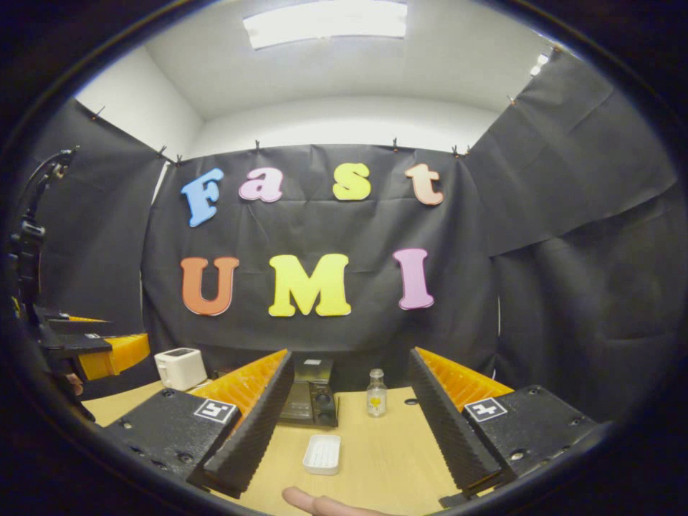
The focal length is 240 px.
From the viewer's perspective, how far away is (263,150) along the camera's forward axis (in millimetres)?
1176

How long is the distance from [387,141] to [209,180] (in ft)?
3.62

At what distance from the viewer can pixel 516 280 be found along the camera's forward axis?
0.80 m

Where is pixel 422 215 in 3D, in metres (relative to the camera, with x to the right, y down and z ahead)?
(0.394, -0.245, 1.088)

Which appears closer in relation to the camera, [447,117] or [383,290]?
[383,290]

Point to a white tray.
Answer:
(322, 454)

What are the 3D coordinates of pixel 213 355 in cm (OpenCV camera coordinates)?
(-59.8, 50.3, 83.7)

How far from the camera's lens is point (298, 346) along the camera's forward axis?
893 mm

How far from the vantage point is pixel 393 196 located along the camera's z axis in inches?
43.90

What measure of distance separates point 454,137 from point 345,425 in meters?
2.33

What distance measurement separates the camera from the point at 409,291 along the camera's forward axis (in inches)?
38.08

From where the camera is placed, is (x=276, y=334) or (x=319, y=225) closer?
(x=276, y=334)

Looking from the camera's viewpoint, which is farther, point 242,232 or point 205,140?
point 205,140

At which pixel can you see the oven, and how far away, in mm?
(309, 399), 492 mm

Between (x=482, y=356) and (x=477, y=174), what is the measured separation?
3.675ft

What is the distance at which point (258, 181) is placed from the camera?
110.7 cm

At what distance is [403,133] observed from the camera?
63.40 inches

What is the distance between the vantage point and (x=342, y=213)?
108.2 cm

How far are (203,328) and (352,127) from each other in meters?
1.91
